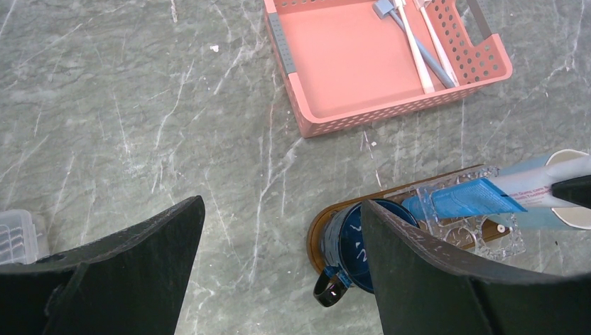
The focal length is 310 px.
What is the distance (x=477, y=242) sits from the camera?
31.4cm

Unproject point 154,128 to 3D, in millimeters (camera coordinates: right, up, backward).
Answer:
(-179, 50, -388)

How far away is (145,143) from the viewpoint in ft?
1.254

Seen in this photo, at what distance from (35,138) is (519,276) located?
18.50 inches

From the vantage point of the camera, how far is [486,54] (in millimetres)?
421

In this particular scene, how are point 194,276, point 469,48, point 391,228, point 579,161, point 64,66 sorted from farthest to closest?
point 469,48 > point 64,66 > point 194,276 > point 579,161 > point 391,228

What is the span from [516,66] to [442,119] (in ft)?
0.604

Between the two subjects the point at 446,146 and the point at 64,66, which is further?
the point at 446,146

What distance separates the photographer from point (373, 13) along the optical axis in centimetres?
48.2

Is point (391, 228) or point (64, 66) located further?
point (64, 66)

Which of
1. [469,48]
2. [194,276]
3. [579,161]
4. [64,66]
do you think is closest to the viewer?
[579,161]

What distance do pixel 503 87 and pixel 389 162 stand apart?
0.817 ft

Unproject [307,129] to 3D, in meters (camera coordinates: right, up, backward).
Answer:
(0.015, 0.046, -0.371)

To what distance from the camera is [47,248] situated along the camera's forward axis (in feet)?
1.103

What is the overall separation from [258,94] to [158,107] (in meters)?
0.131

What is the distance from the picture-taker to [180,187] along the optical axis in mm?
378

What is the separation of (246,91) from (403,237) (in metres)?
0.364

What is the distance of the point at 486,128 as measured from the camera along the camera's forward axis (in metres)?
0.473

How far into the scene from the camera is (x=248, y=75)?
1.397 ft

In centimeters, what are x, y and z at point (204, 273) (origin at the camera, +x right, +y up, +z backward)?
(-10.8, -12.5, -36.1)

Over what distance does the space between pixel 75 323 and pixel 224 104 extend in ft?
1.213

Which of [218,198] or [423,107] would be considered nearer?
[218,198]

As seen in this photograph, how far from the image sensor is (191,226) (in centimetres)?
13.0
